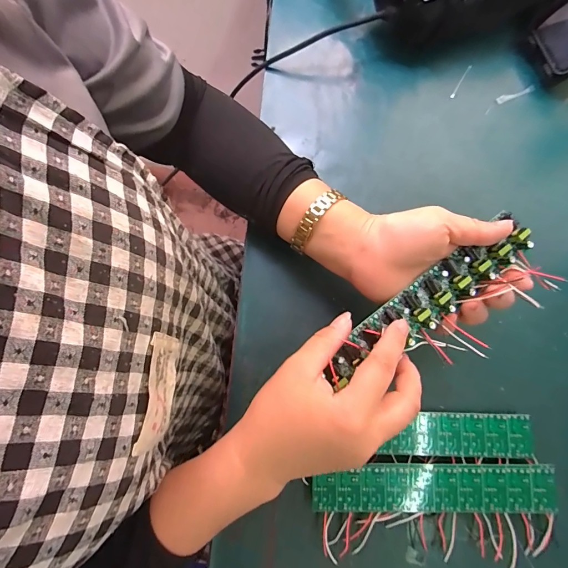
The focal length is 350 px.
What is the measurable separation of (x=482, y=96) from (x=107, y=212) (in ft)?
1.334

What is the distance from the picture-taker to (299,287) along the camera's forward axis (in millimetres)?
347

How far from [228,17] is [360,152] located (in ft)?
1.211

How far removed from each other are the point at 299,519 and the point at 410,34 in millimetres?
489

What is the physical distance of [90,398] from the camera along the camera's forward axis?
0.151 metres

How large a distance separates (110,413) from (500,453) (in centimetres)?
31.3

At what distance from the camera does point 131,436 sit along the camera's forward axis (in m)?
0.169

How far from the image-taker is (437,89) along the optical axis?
387 millimetres

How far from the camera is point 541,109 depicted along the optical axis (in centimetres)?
38.4

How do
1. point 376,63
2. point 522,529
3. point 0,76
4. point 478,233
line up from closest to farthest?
point 0,76, point 478,233, point 522,529, point 376,63

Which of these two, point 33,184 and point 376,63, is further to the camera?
point 376,63

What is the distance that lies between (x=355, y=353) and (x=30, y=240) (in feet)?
0.678

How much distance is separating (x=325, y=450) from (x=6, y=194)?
0.210 meters

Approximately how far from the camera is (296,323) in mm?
343

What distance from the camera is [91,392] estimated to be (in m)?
0.152

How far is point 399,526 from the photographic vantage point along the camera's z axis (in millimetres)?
308

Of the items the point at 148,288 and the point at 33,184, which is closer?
the point at 33,184

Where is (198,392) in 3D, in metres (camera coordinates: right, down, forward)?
(-0.073, 0.092, 0.300)

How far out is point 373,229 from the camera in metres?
0.263

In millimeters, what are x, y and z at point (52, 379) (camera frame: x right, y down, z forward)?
(-92, 38, 142)

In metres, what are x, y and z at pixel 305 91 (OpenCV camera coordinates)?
(0.023, -0.212, 0.390)

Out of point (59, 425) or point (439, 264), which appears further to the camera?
point (439, 264)

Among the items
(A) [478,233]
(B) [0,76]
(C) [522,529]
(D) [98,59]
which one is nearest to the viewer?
(B) [0,76]
